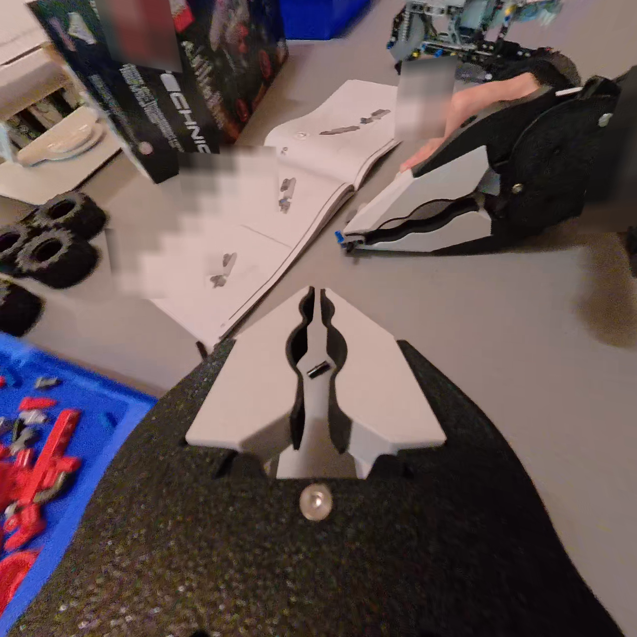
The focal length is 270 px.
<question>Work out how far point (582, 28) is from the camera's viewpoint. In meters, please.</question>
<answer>0.347 meters or so.</answer>
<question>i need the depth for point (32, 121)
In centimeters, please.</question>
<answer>Somewhere near 123.2 centimeters.</answer>
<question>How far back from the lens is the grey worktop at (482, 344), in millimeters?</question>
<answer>That's 176 millimeters.</answer>
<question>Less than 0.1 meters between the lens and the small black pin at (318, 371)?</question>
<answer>No</answer>
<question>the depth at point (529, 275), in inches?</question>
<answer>Depth: 7.7 inches.</answer>
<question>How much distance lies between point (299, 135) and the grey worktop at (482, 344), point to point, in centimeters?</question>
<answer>Somewhere around 27.7 centimeters.</answer>
